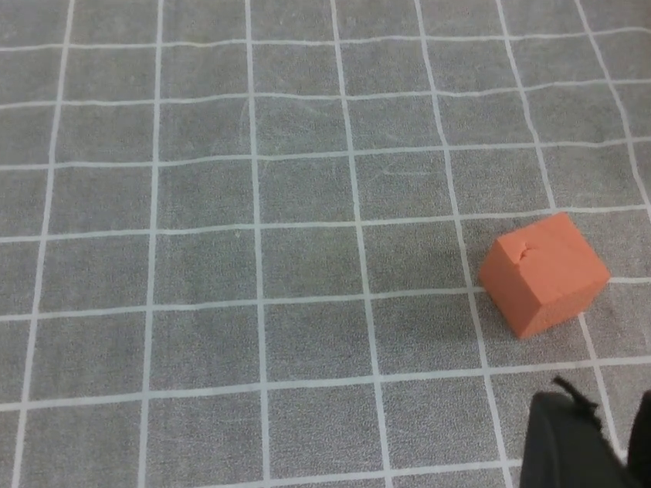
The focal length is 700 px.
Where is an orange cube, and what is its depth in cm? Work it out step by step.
Pixel: (543, 272)
Endpoints: (496, 304), (587, 243)
Span in pixels = √((587 - 496)² + (304 - 243)²) = 110 px
True span ≈ 4.6 cm
Depth = focal length × true span / span in pixels = 700 × 4.6 / 110 = 29.3 cm
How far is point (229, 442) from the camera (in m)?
0.280
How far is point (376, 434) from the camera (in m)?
0.286
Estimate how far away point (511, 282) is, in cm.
29.5
